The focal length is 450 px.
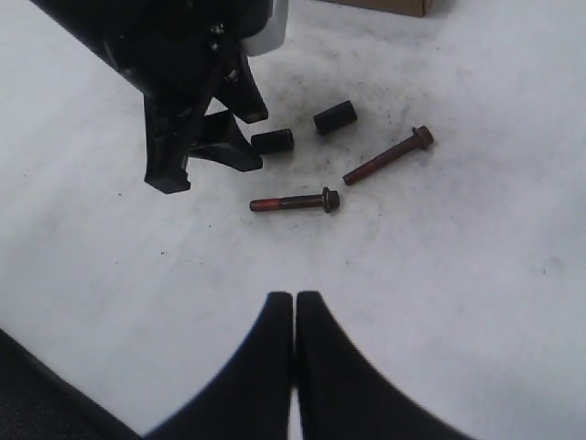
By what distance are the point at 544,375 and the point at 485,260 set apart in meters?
0.078

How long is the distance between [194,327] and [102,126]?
231 mm

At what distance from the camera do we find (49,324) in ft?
1.289

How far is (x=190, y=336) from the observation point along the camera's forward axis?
35.4 cm

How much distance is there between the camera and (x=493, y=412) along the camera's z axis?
0.283 m

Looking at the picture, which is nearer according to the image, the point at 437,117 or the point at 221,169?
the point at 437,117

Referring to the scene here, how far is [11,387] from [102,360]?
80 millimetres

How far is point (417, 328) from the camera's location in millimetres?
312

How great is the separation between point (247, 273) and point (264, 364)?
0.282m

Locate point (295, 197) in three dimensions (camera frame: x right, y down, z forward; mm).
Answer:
(1, -1, 362)

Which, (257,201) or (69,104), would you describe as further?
(69,104)

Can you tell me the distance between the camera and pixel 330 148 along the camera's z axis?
37.7 centimetres

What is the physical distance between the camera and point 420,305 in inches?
12.45

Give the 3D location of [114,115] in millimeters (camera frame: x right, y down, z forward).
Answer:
(-181, -85, 456)

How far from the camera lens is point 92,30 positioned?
22.2cm

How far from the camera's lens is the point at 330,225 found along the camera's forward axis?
1.163 ft

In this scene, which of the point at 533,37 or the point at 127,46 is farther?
the point at 533,37

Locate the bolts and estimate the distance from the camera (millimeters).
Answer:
[296,201], 359 millimeters
